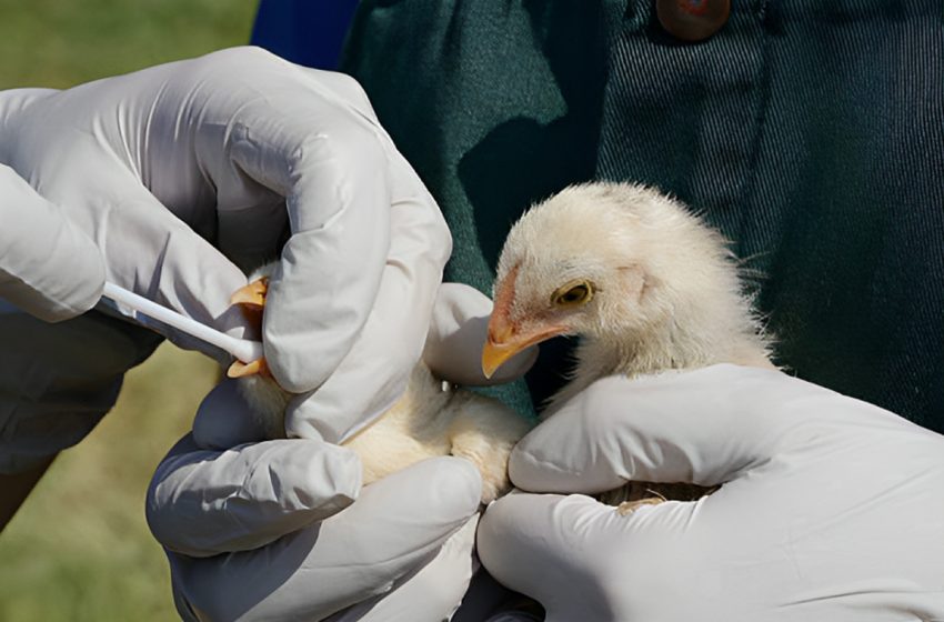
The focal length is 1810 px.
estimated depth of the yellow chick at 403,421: 0.40 m
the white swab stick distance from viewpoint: 0.37 m
